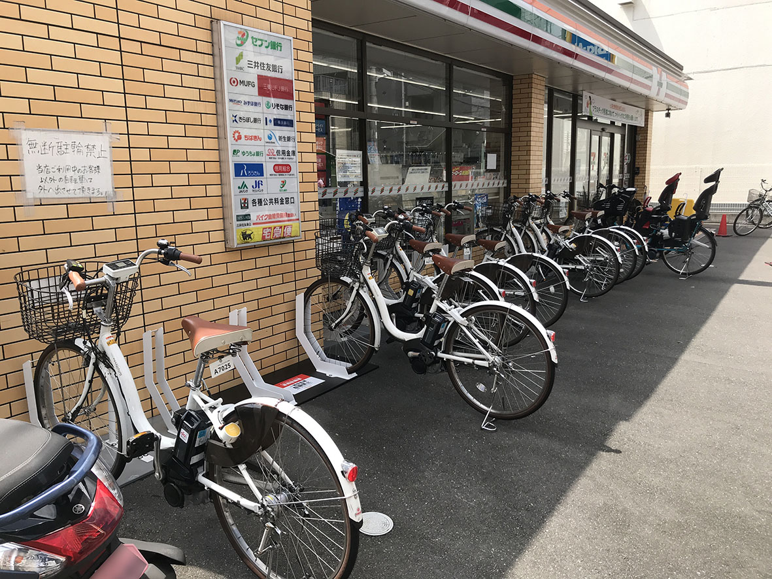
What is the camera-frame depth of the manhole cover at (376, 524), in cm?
269.5
